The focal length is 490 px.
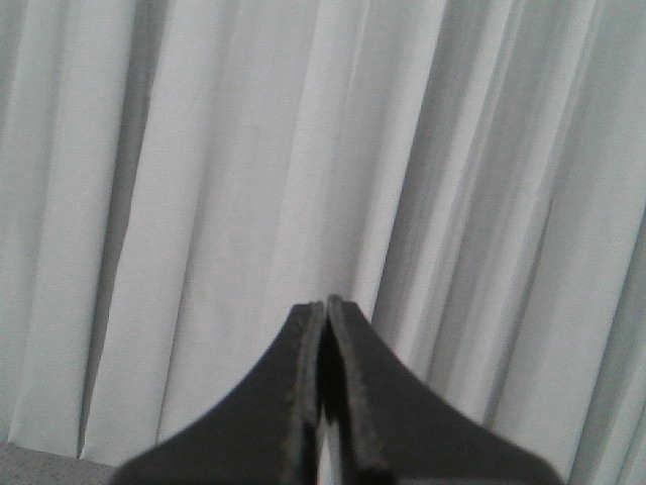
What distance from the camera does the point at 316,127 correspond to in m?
0.591

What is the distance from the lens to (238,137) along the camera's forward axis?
2.062 ft

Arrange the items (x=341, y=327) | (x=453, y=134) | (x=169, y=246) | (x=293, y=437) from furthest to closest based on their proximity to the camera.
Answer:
(x=453, y=134)
(x=169, y=246)
(x=341, y=327)
(x=293, y=437)

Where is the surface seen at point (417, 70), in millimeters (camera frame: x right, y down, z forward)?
(115, -185, 613)

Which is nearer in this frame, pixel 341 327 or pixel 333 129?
pixel 341 327

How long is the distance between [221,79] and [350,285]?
0.306m

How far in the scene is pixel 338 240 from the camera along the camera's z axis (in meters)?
0.639

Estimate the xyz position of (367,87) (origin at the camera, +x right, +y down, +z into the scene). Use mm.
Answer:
(57, -170, 636)

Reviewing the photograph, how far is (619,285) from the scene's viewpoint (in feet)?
2.113

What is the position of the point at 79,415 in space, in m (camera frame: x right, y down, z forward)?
(-0.298, 0.238, 0.609)

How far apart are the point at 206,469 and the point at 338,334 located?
0.048m

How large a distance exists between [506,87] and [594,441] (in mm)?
494

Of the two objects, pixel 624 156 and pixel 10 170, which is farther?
pixel 624 156

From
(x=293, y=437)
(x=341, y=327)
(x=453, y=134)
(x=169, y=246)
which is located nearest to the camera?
(x=293, y=437)

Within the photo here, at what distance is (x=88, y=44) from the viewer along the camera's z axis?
566mm

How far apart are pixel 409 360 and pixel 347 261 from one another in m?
0.153

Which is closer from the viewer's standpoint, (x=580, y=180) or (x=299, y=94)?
(x=299, y=94)

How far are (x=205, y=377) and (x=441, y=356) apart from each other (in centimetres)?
31.7

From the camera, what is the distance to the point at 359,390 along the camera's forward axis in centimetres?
7.7

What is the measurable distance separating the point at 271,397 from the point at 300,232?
0.528 meters

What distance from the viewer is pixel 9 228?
606 millimetres

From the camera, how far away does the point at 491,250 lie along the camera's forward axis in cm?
66.0

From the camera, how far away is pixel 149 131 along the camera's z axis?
0.576 m
